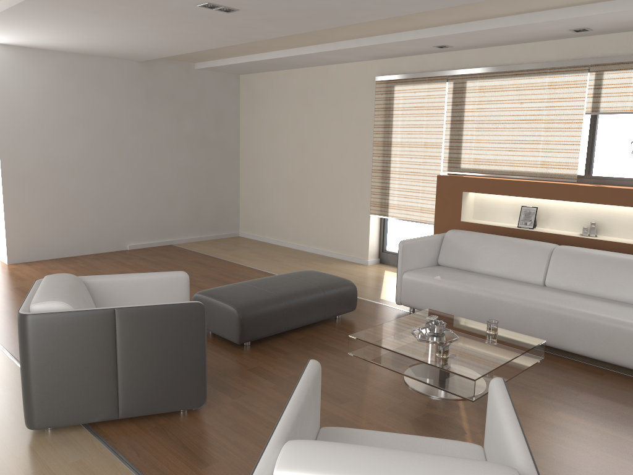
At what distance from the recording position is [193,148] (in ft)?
26.4

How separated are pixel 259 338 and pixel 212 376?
60cm

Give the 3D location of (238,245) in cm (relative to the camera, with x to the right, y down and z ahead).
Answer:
(-114, 12, 802)

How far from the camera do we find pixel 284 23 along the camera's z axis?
4692 millimetres

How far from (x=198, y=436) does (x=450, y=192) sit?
13.1 feet

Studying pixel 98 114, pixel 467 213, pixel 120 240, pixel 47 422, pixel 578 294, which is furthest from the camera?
pixel 120 240

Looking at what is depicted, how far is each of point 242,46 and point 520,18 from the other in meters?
3.19

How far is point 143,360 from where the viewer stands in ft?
9.44

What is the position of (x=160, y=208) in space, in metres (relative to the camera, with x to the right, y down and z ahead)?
(-2.22, -0.42, 7.79)

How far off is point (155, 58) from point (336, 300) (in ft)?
13.9

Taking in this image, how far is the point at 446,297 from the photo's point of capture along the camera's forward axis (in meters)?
4.68

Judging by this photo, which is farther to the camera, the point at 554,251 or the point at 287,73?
the point at 287,73

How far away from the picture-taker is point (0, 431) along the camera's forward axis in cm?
284

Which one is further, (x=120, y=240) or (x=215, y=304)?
(x=120, y=240)

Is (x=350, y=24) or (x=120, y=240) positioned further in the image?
(x=120, y=240)

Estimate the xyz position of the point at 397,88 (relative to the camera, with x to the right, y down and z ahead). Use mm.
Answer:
(942, -1724, 6355)

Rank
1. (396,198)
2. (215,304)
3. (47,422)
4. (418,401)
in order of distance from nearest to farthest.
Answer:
(47,422)
(418,401)
(215,304)
(396,198)

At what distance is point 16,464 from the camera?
2.56 meters

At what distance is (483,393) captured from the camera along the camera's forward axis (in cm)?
302

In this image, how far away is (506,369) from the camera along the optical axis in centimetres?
335

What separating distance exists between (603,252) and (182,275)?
130 inches

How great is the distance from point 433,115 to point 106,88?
4.14 metres

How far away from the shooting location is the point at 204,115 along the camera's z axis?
8.09m
